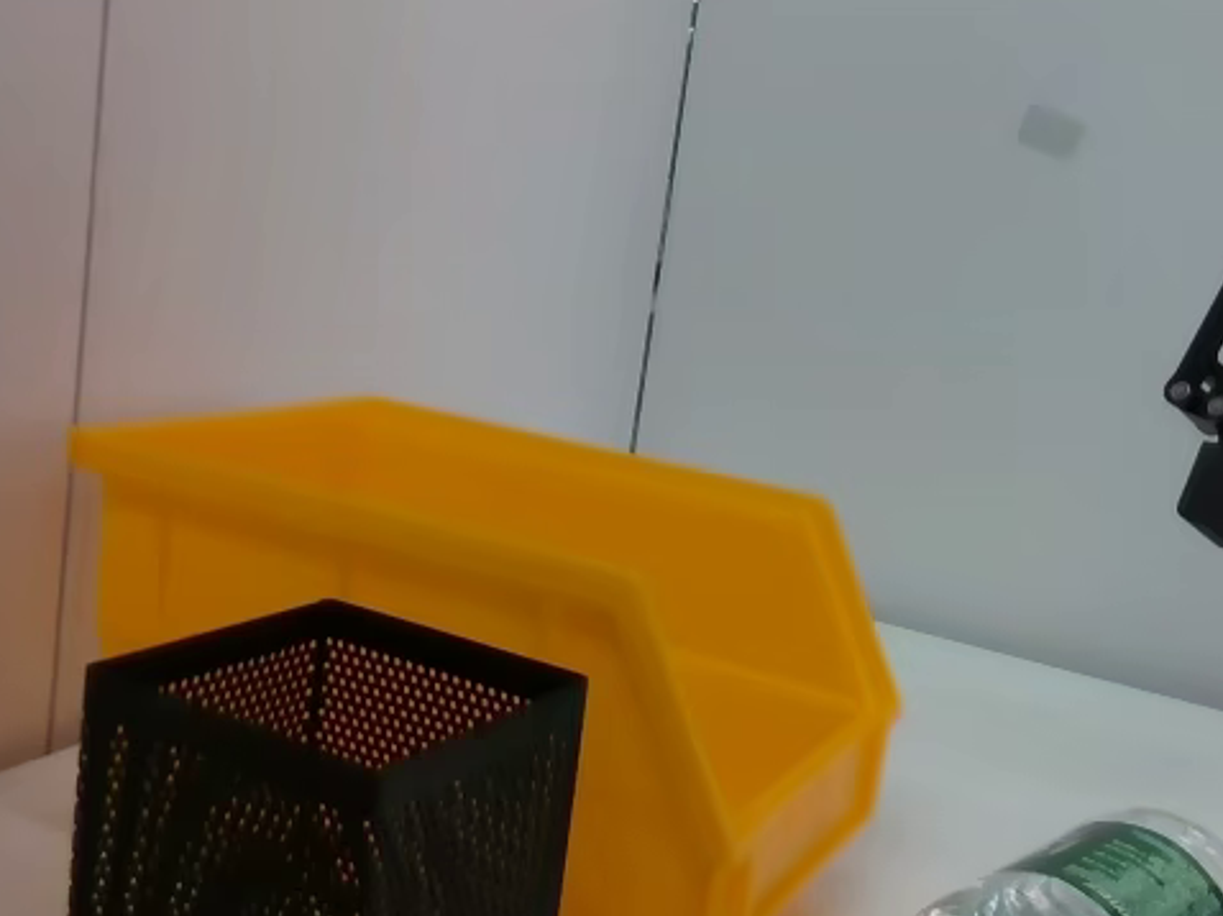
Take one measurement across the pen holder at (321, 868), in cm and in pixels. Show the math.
True size ≈ 9.5 cm
Opposite edges: (75, 820), (569, 833)
Apparent size = sqrt((569 - 75)^2 + (833 - 820)^2) = 494 px
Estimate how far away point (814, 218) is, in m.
0.818
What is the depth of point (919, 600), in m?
0.816
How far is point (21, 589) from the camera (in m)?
0.502
